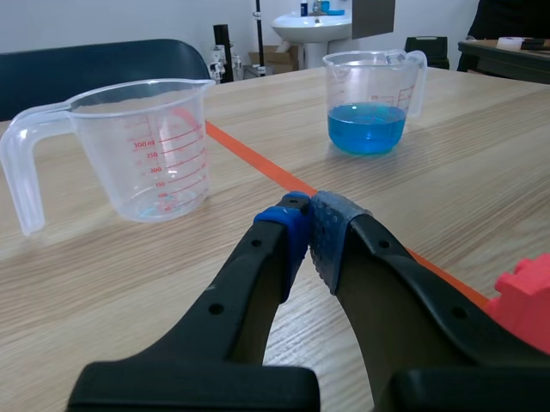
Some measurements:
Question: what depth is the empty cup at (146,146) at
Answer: 8.1 inches

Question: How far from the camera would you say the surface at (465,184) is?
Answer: 11.2 inches

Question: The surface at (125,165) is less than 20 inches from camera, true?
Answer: Yes

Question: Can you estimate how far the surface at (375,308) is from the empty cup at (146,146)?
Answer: 6.6 inches

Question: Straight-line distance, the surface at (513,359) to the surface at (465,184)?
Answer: 10.0 inches

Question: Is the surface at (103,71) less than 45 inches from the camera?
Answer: Yes

